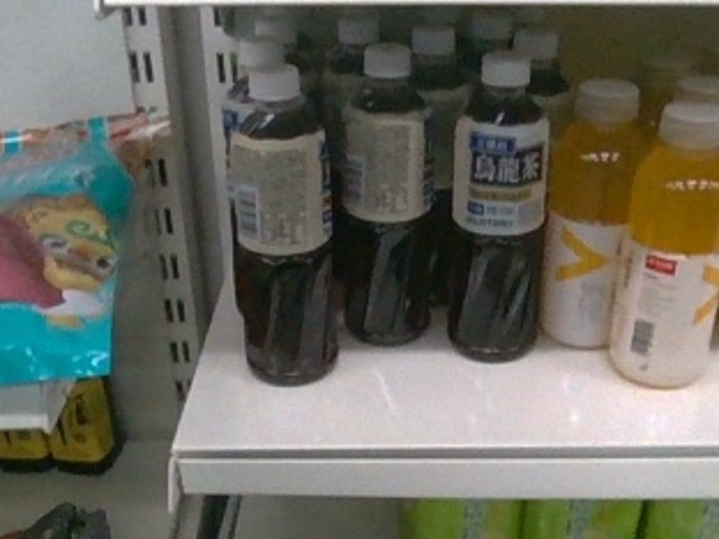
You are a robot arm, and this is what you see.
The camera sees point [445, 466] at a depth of 0.565 m.
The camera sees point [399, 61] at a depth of 0.602 m.
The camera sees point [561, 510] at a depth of 0.753 m.
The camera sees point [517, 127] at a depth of 0.574 m.
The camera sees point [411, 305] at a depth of 0.660 m.
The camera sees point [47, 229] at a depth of 0.632 m.
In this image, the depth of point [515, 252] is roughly 0.612 m.
